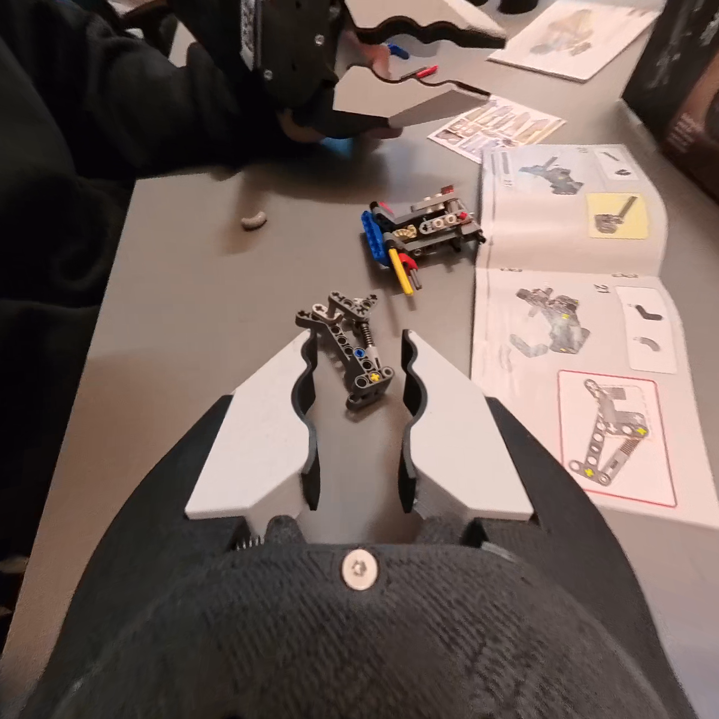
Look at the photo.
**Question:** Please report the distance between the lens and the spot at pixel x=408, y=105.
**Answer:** The depth is 20 centimeters.

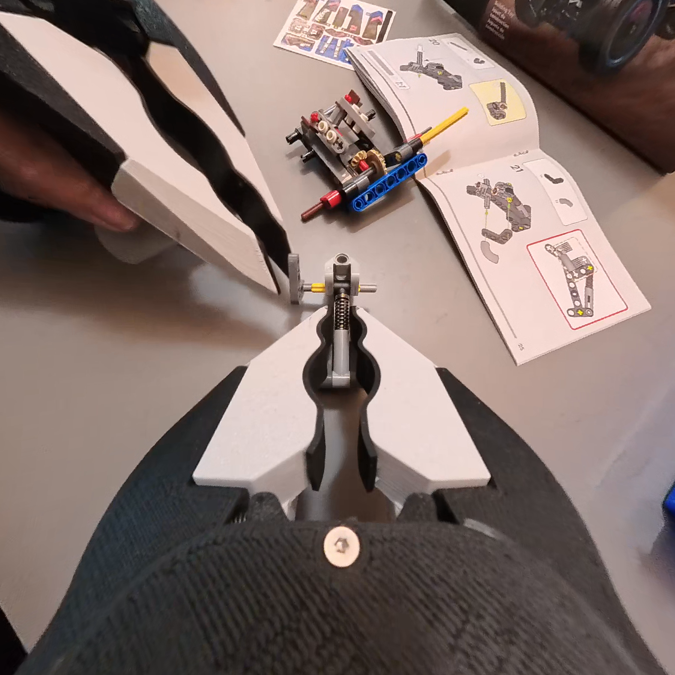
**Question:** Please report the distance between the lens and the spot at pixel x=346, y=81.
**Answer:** The depth is 22 centimeters.

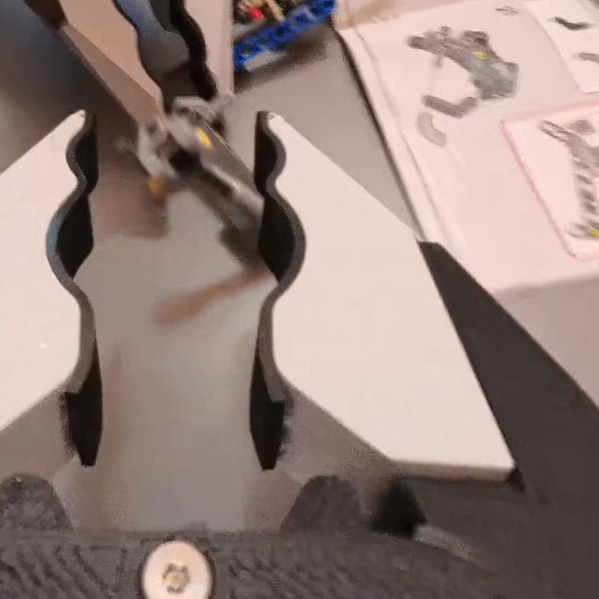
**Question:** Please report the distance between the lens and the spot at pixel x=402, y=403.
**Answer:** The depth is 8 centimeters.

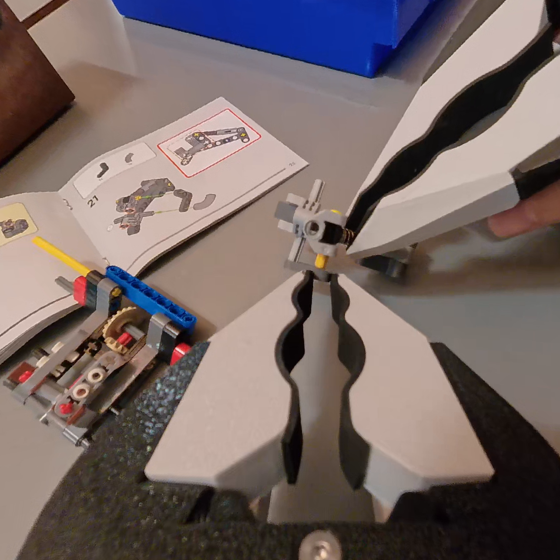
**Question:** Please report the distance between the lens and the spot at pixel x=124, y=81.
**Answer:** The depth is 32 centimeters.

